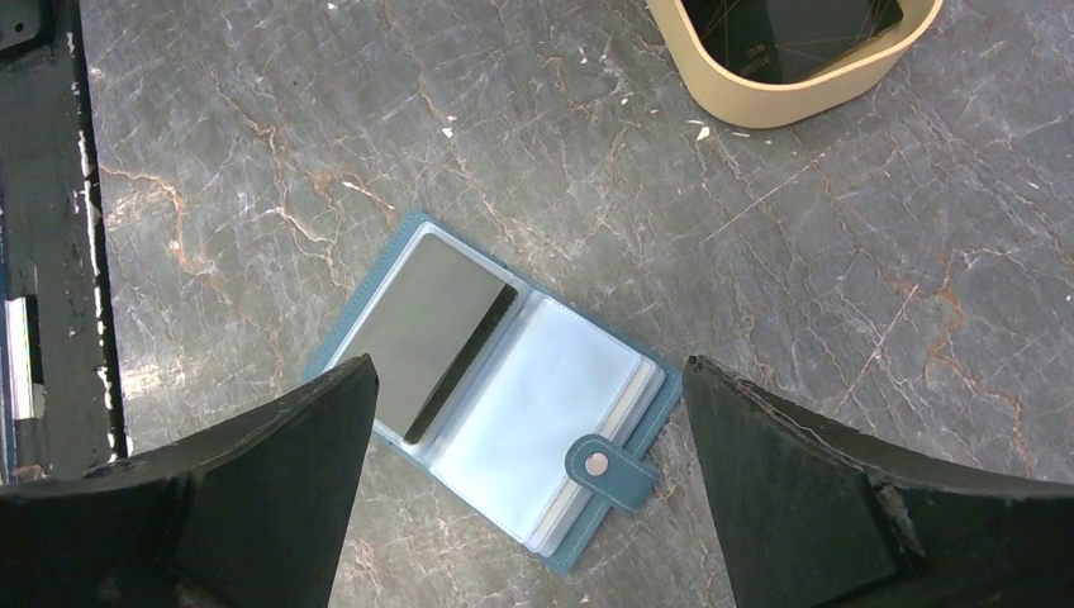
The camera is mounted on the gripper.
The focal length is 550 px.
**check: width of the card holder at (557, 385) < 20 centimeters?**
yep

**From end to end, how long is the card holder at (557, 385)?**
About 16.6 centimeters, I think.

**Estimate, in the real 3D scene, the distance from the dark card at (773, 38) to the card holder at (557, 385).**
18.5 centimeters

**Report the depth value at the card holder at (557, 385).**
Somewhere near 24.1 centimeters.

